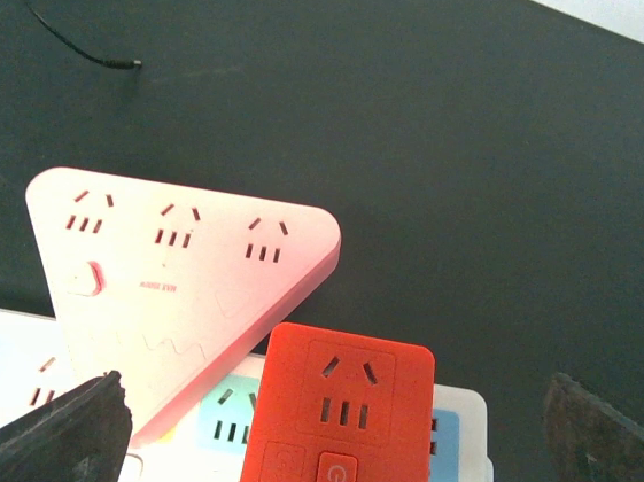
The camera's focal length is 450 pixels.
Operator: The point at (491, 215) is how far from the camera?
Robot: 286 millimeters
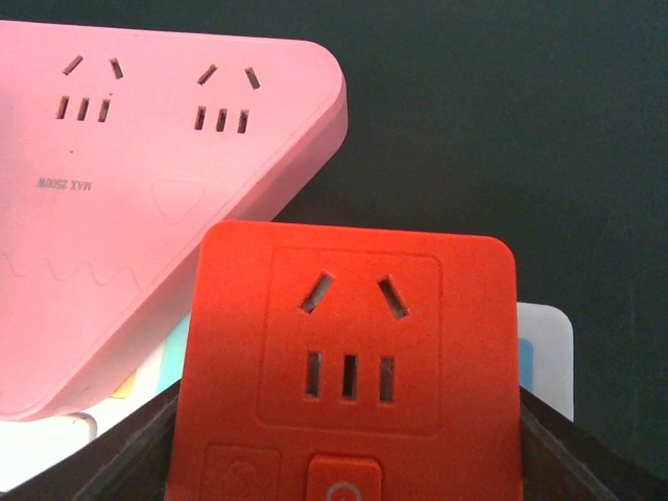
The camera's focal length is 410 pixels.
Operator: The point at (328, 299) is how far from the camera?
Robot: 79 millimeters
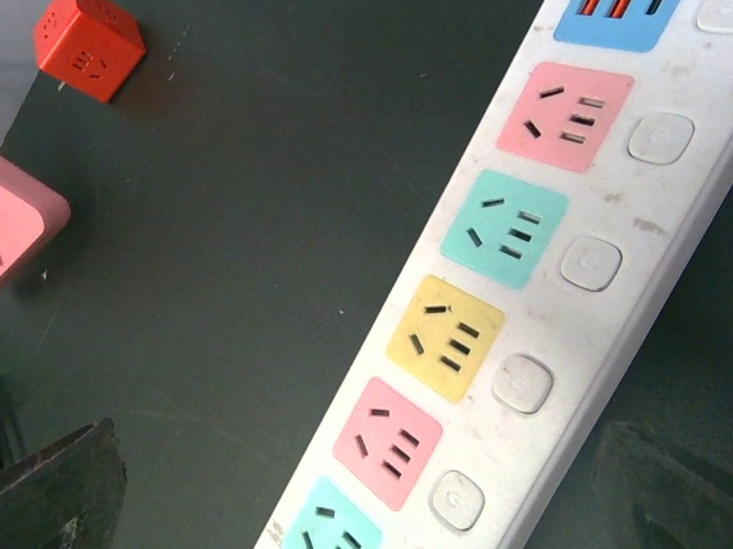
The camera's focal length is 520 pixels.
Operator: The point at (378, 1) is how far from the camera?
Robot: 275 millimeters
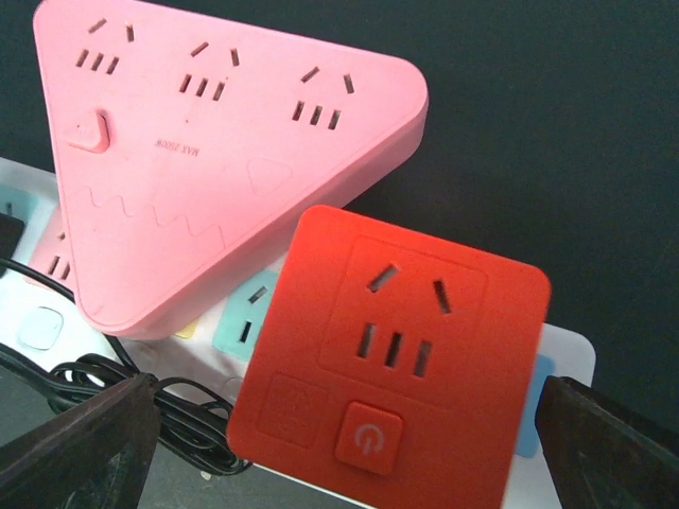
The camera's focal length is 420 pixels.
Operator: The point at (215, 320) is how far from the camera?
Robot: 148 millimeters
